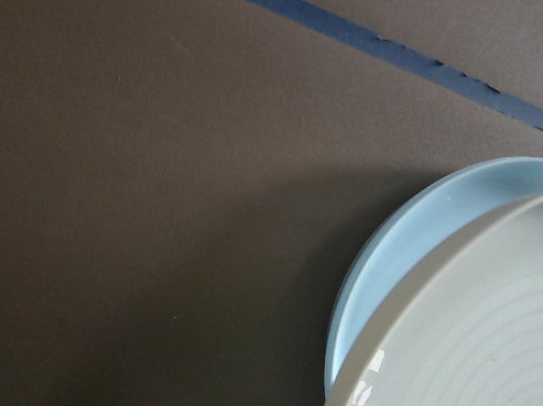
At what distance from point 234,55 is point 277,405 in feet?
0.507

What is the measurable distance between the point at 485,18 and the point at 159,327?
0.202m

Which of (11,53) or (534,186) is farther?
(534,186)

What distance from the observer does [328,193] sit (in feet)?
0.753

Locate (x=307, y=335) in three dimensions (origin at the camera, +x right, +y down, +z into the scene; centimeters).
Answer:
(1.7, 6.0, 23.3)

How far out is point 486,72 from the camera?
24.7 centimetres

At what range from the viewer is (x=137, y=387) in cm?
21.3

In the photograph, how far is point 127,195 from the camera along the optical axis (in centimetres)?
20.5

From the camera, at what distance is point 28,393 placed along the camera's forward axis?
0.658ft

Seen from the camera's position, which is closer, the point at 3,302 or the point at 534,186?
the point at 3,302

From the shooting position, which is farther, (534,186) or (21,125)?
(534,186)

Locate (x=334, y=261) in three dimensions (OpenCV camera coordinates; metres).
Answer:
(0.029, 0.027, 0.234)

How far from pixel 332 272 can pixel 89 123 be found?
119mm

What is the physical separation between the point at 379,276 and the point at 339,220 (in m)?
0.031

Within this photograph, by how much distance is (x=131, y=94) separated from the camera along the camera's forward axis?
20.1 centimetres

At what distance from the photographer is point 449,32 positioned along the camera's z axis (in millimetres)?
239

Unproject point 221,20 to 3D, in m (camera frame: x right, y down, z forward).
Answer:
(-0.019, -0.072, 0.208)

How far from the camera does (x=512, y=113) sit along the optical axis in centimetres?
25.3

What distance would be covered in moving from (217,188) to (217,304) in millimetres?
50

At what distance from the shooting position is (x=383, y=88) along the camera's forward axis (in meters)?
0.232

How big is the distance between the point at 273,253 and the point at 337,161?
1.95 inches
